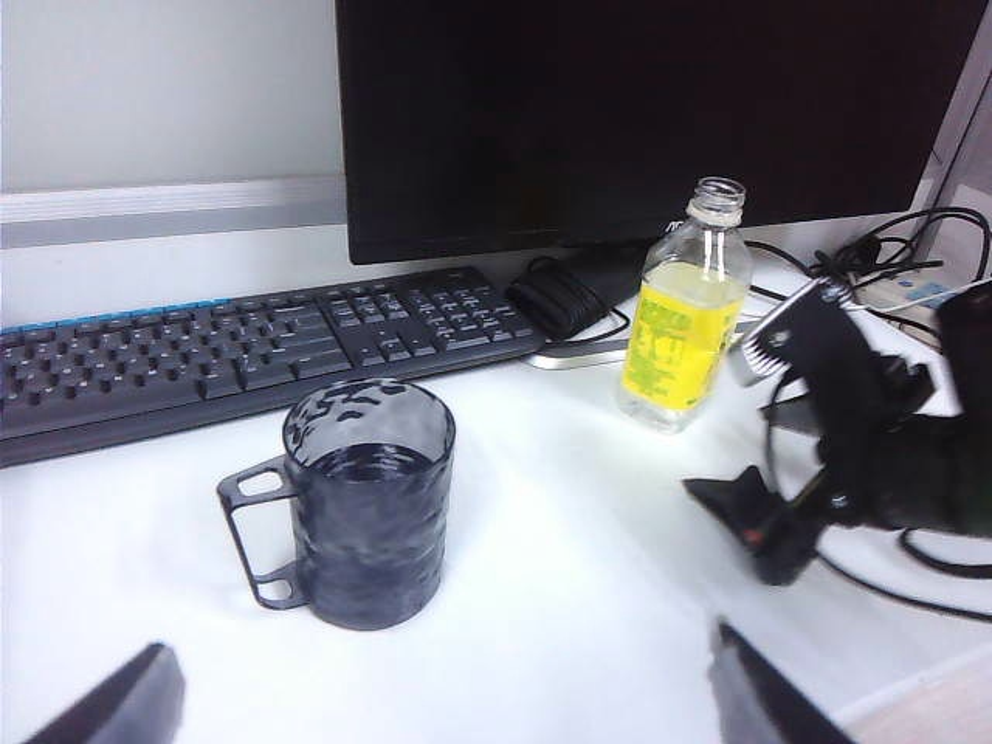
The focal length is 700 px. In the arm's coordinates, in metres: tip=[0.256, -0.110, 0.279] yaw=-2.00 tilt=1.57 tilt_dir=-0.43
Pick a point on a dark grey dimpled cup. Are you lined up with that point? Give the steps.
Dark grey dimpled cup: at (368, 499)
Going straight down, the gripper lands: below the picture
Offset right in the picture ≈ -0.041 m
Offset up in the picture ≈ 0.162 m
Picture right, in the arm's axes = (cos(yaw), sin(yaw)) = (cos(-2.00), sin(-2.00)) = (-0.416, -0.909)
Picture up, in the arm's axes = (-sin(yaw), cos(yaw)) = (0.909, -0.416)
Move = offset right × picture right + offset up × picture up = -0.041 × (-0.416, -0.909) + 0.162 × (0.909, -0.416) = (0.164, -0.030) m
Target = tip + move = (0.256, -0.110) + (0.164, -0.030) = (0.420, -0.140) m
Distance to move = √(0.164² + (-0.030)²) = 0.167 m
Lined up (within 0.02 m)? 0.167 ≥ 0.02, so no
